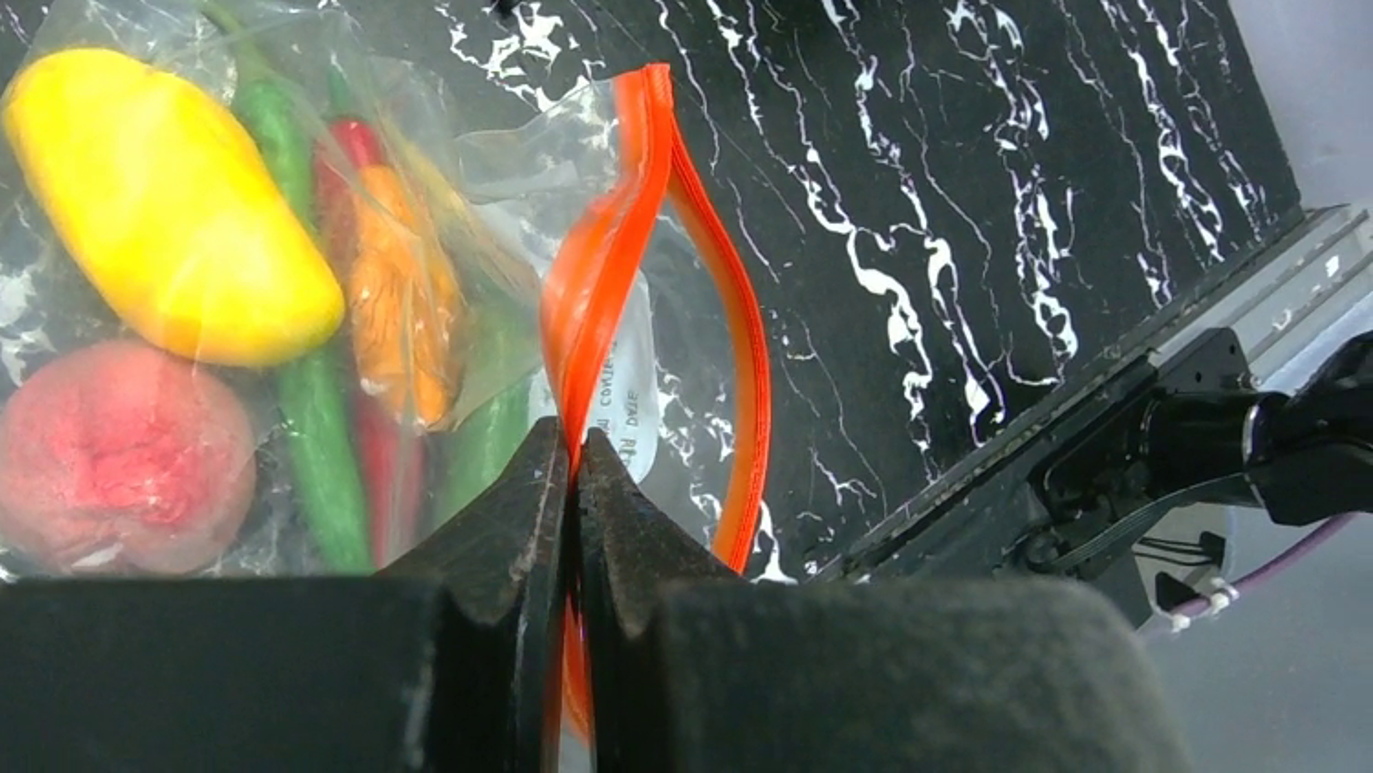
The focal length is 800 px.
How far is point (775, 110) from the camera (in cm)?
37.7
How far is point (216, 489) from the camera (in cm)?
24.4
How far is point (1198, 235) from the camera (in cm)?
49.7
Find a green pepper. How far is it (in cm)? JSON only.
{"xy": [308, 380], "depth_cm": 25.4}
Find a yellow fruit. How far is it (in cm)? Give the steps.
Position in the image: (183, 237)
Edges: (71, 50), (265, 365)
Size in pixels = sqrt((265 - 71)^2 + (365 - 50)^2) = 370 px
True size: about 11.1 cm
Distance = focal length * true size / size in pixels = 800 * 11.1 / 370 = 24.0 cm
